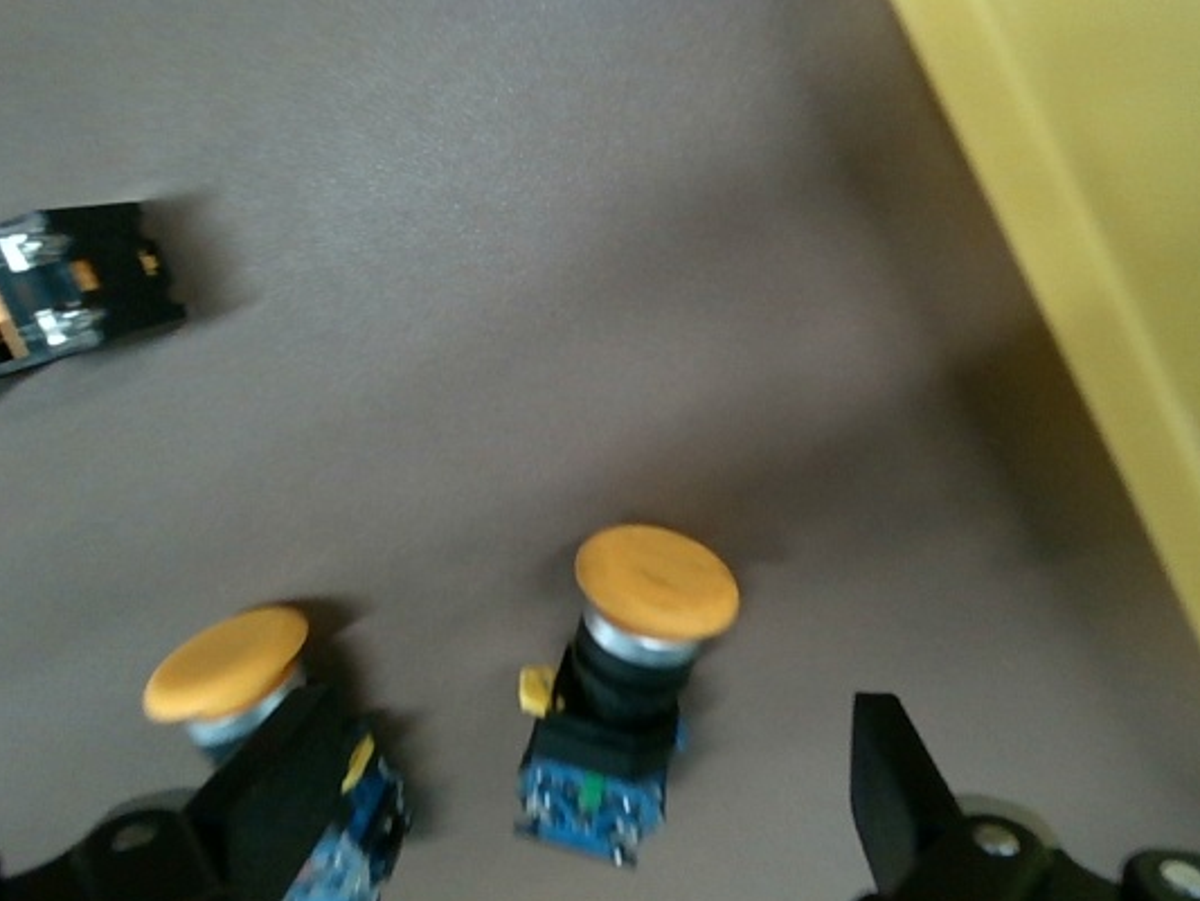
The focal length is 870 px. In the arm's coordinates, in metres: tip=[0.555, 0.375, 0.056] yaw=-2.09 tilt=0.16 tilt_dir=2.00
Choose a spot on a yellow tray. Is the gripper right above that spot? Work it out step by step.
Yellow tray: at (1144, 30)
Spot straight below the gripper: (626, 628)
Gap right in the image ≈ 0.109 m
Gap up in the image ≈ 0.127 m
Image right, in the arm's axes = (cos(yaw), sin(yaw)) = (cos(-2.09), sin(-2.09)) = (-0.496, -0.868)
Image up, in the arm's axes = (-sin(yaw), cos(yaw)) = (0.868, -0.496)
Move = gap right × image right + gap up × image up = 0.109 × (-0.496, -0.868) + 0.127 × (0.868, -0.496) = (0.056, -0.158) m
Target = tip + move = (0.555, 0.375) + (0.056, -0.158) = (0.611, 0.217) m
Distance to move = √(0.056² + (-0.158)²) = 0.168 m
Lined up (within 0.02 m)? 0.168 ≥ 0.02, so no
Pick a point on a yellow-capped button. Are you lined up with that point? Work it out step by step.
Yellow-capped button: at (219, 674)
Spot straight below the gripper: (626, 628)
Gap right in the image ≈ -0.097 m
Gap up in the image ≈ -0.015 m
Image right, in the arm's axes = (cos(yaw), sin(yaw)) = (cos(-2.09), sin(-2.09)) = (-0.496, -0.868)
Image up, in the arm's axes = (-sin(yaw), cos(yaw)) = (0.868, -0.496)
Move = gap right × image right + gap up × image up = -0.097 × (-0.496, -0.868) + (-0.015) × (0.868, -0.496) = (0.035, 0.092) m
Target = tip + move = (0.555, 0.375) + (0.035, 0.092) = (0.590, 0.467) m
Distance to move = √(0.035² + 0.092²) = 0.098 m
Lined up (within 0.02 m)? 0.098 ≥ 0.02, so no
